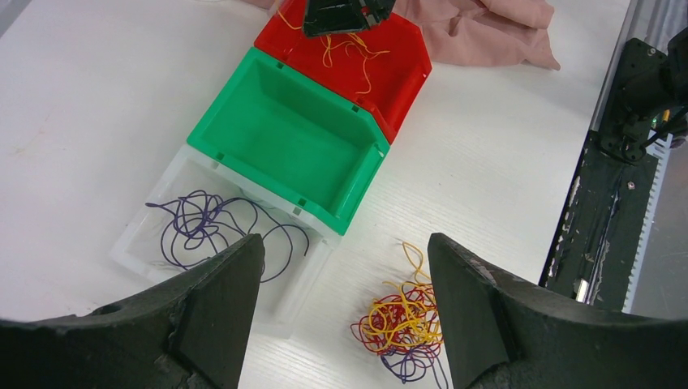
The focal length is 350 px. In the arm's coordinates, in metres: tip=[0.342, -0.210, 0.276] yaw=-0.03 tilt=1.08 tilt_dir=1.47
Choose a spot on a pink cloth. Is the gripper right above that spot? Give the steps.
Pink cloth: at (488, 32)
Going straight down, the gripper lands at: (320, 253)
Offset right in the image ≈ 0.218 m
Offset up in the image ≈ 0.287 m
Image right, in the arm's axes = (cos(yaw), sin(yaw)) = (cos(-0.03), sin(-0.03)) = (1.000, -0.030)
Image up, in the arm's axes = (-sin(yaw), cos(yaw)) = (0.030, 1.000)
Move = offset right × image right + offset up × image up = 0.218 × (1.000, -0.030) + 0.287 × (0.030, 1.000) = (0.227, 0.280) m
Target = tip + move = (0.342, -0.210) + (0.227, 0.280) = (0.569, 0.070) m
Length of the move = √(0.227² + 0.280²) = 0.360 m
Lined up (within 0.02 m)? 0.360 ≥ 0.02, so no
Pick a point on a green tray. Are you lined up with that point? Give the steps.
Green tray: at (280, 129)
Going straight down, the gripper lands at: (320, 253)
Offset right in the image ≈ -0.049 m
Offset up in the image ≈ 0.150 m
Image right, in the arm's axes = (cos(yaw), sin(yaw)) = (cos(-0.03), sin(-0.03)) = (1.000, -0.030)
Image up, in the arm's axes = (-sin(yaw), cos(yaw)) = (0.030, 1.000)
Move = offset right × image right + offset up × image up = -0.049 × (1.000, -0.030) + 0.150 × (0.030, 1.000) = (-0.045, 0.151) m
Target = tip + move = (0.342, -0.210) + (-0.045, 0.151) = (0.297, -0.059) m
Length of the move = √((-0.045)² + 0.151²) = 0.158 m
Lined up (within 0.02 m)? 0.158 ≥ 0.02, so no
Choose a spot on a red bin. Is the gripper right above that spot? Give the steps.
Red bin: at (397, 69)
Going straight down, the gripper lands at: (320, 253)
Offset right in the image ≈ 0.094 m
Offset up in the image ≈ 0.227 m
Image right, in the arm's axes = (cos(yaw), sin(yaw)) = (cos(-0.03), sin(-0.03)) = (1.000, -0.030)
Image up, in the arm's axes = (-sin(yaw), cos(yaw)) = (0.030, 1.000)
Move = offset right × image right + offset up × image up = 0.094 × (1.000, -0.030) + 0.227 × (0.030, 1.000) = (0.101, 0.224) m
Target = tip + move = (0.342, -0.210) + (0.101, 0.224) = (0.443, 0.014) m
Length of the move = √(0.101² + 0.224²) = 0.246 m
Lined up (within 0.02 m)? 0.246 ≥ 0.02, so no
